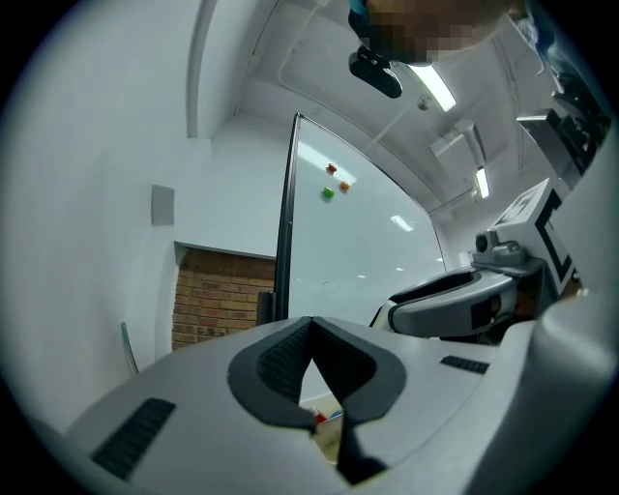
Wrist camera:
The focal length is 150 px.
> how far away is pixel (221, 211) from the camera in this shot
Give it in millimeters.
About 862 mm
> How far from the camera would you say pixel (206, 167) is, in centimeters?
About 87.1 cm
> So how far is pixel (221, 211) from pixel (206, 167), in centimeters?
About 39.9 cm
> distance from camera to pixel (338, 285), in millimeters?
About 255 mm
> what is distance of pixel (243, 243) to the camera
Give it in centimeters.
About 89.4 cm
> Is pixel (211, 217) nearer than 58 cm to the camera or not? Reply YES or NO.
NO
